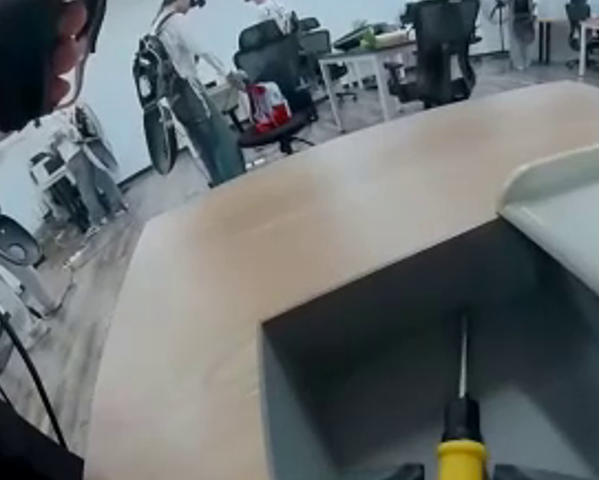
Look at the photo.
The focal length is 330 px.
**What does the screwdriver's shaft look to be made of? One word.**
Metal

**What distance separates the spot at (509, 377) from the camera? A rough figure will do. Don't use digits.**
twelve centimetres

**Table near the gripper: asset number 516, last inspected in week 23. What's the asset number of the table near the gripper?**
Asset number 516

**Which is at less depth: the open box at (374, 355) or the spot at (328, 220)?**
the open box at (374, 355)

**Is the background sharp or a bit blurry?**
The background is a bit blurry and low in detail.

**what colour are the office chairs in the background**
The office chairs are black.

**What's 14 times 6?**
14 times 6 is 84.

